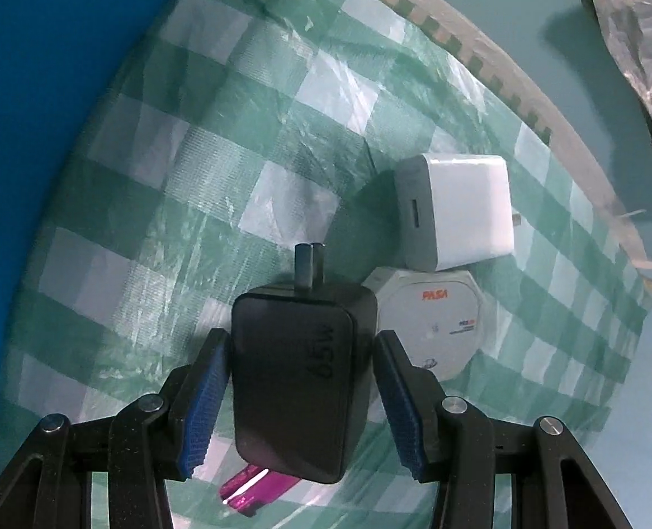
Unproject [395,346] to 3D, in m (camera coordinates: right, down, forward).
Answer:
(0.022, 0.026, 0.106)

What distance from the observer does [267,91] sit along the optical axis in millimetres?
129

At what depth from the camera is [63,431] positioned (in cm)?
5.8

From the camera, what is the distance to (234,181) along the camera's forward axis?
0.129 m

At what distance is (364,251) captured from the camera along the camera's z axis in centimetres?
15.0

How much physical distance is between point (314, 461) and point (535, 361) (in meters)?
0.179

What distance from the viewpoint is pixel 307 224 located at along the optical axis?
140 mm

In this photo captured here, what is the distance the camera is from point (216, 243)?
0.129m

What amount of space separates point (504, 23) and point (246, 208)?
631 millimetres

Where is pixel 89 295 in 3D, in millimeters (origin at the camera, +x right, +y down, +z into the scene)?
(-93, 13, 113)

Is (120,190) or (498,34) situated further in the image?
(498,34)

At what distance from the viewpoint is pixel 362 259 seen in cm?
15.0

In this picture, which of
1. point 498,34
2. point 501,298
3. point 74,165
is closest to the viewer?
point 74,165

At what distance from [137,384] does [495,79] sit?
74.5 centimetres

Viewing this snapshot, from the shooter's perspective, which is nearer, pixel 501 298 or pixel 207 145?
pixel 207 145

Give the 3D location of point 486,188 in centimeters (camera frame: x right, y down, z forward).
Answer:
(7.1, -3.3, 13.8)

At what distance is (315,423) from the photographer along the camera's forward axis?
100 mm

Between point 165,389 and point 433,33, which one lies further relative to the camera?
point 433,33

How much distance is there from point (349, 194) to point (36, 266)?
0.138m

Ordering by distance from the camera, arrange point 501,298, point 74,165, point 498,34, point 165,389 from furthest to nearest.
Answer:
point 498,34
point 501,298
point 74,165
point 165,389

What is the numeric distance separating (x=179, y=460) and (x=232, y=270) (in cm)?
8.1

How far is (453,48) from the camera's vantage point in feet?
1.730

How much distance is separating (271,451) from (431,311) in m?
0.084
